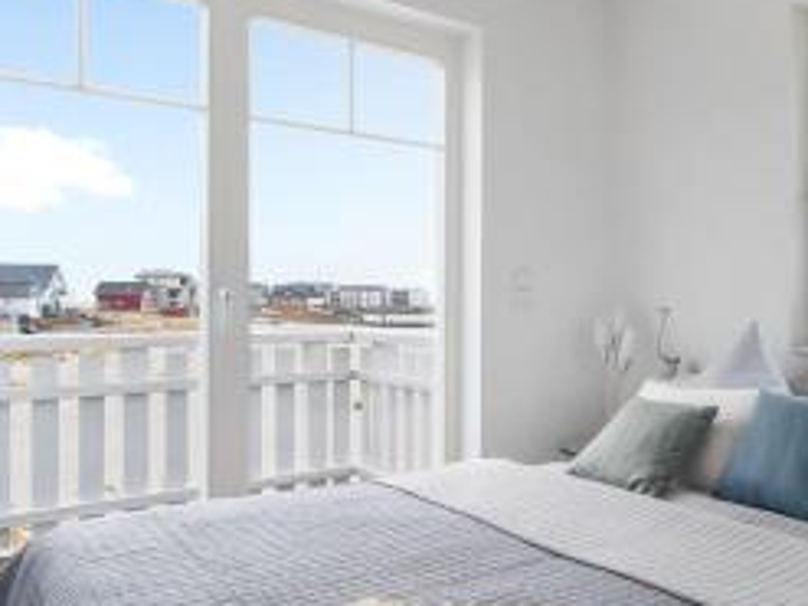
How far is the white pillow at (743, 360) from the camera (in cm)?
293.4
